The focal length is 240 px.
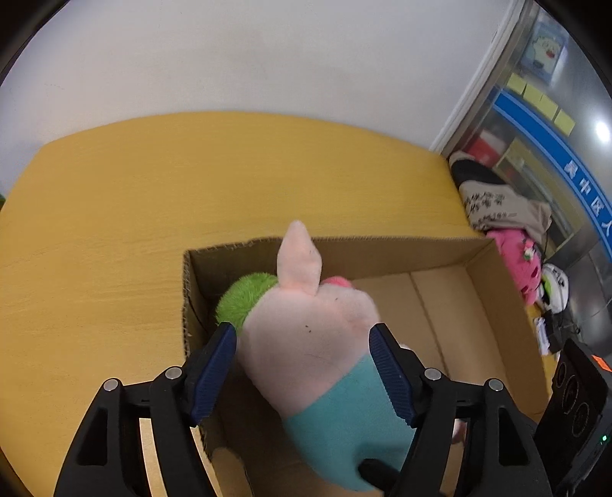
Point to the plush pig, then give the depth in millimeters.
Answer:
[314,344], 147 millimeters

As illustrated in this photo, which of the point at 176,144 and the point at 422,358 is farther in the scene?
the point at 176,144

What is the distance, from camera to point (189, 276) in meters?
0.150

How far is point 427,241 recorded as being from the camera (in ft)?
0.825

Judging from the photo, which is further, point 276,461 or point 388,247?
point 388,247

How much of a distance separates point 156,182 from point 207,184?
8.1 centimetres

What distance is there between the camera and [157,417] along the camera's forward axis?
0.169 feet

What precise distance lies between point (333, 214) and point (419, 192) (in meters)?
0.287

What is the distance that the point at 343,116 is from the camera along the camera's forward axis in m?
0.580

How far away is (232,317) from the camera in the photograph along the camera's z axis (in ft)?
0.520

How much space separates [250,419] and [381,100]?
2.567ft

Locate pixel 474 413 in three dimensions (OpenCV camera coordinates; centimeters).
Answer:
(6.7, 5.8, 5.8)

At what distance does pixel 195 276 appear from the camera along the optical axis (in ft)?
0.569

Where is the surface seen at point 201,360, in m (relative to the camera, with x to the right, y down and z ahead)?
(-0.041, 0.040, 0.084)

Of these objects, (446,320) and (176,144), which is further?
(176,144)

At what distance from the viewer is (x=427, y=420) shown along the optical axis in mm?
52

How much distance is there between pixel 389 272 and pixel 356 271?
6.2cm

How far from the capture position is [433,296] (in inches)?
11.82

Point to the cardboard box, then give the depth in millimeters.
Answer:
(493, 306), 310 millimeters
